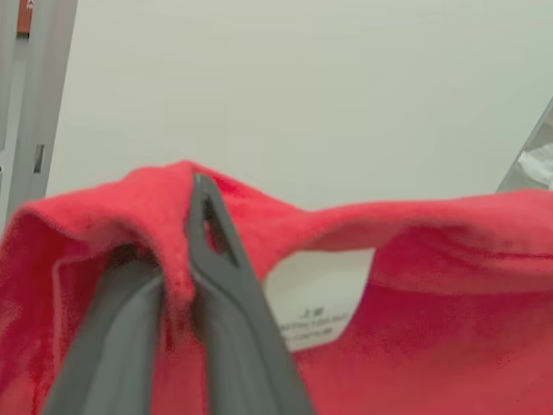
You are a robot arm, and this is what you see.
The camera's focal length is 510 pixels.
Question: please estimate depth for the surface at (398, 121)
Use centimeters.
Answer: The depth is 79.2 centimeters.

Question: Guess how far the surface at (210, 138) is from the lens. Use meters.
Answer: Approximately 0.598 meters.

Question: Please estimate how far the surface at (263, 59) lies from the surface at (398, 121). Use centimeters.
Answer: Around 28.8 centimeters, point to point.

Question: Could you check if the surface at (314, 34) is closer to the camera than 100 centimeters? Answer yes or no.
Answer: yes

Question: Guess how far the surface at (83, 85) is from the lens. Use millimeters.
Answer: It's roughly 464 millimeters from the lens.

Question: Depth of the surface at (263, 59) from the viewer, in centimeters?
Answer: The depth is 57.9 centimeters.

